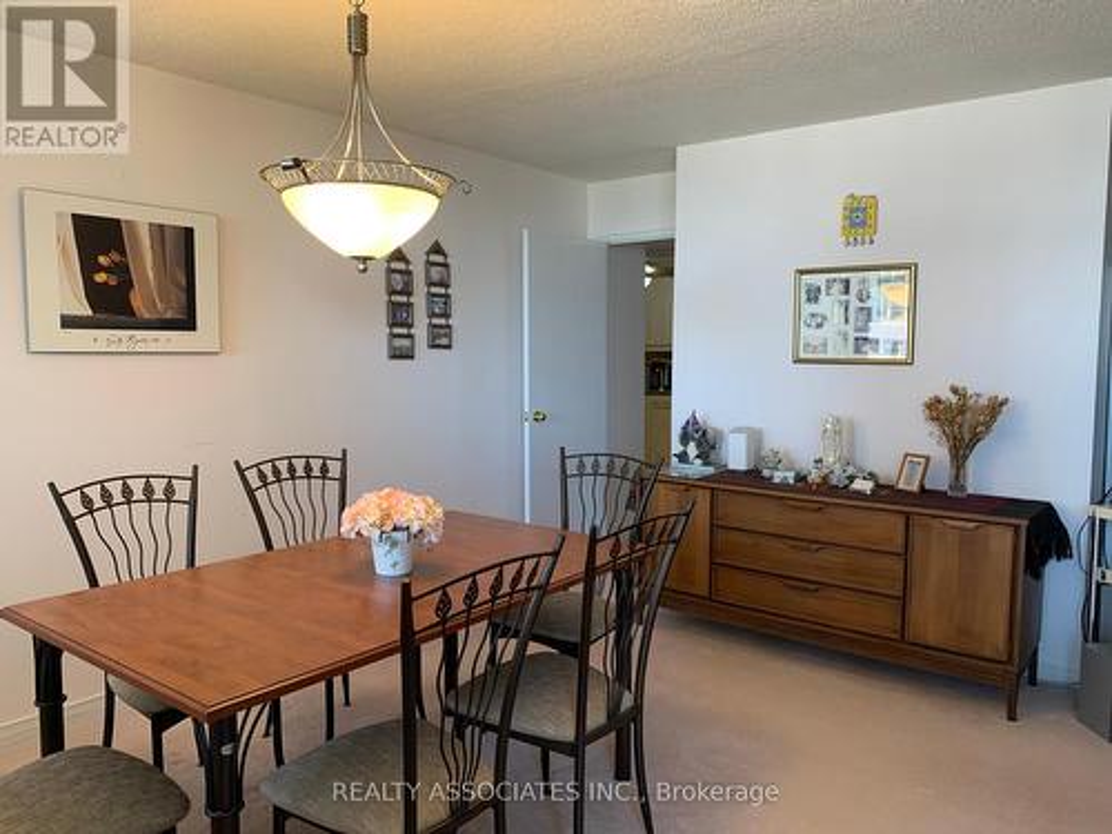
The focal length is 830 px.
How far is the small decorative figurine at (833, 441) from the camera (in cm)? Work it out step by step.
Opposite edges: (834, 414), (832, 468)
Actual span ≈ 24.4 cm
Span in the image = √((834 - 832)² + (468 - 414)²) = 54 px
Depth = focal length × actual span / span in the image = 830 × 24.4 / 54 = 375.0 cm
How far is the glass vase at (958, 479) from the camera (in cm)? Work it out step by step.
Opposite edges: (958, 458), (957, 497)
Actual span ≈ 16.3 cm
Span in the image = √((958 - 957)² + (497 - 458)²) = 39 px
Depth = focal length × actual span / span in the image = 830 × 16.3 / 39 = 346.9 cm
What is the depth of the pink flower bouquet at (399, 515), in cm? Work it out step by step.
Opposite edges: (344, 510), (445, 519)
Actual span ≈ 26.8 cm
Span in the image = √((445 - 344)² + (519 - 510)²) = 101 px
Depth = focal length × actual span / span in the image = 830 × 26.8 / 101 = 220.2 cm
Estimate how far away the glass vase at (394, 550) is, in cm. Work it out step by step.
Opposite edges: (392, 530), (392, 578)
Actual span ≈ 13.1 cm
Span in the image = 578 - 530 = 48 px
Depth = focal length × actual span / span in the image = 830 × 13.1 / 48 = 226.5 cm
